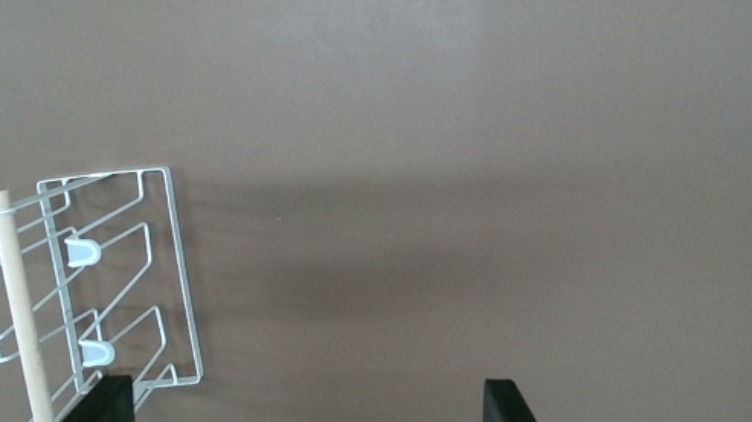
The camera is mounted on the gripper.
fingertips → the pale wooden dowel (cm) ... 35
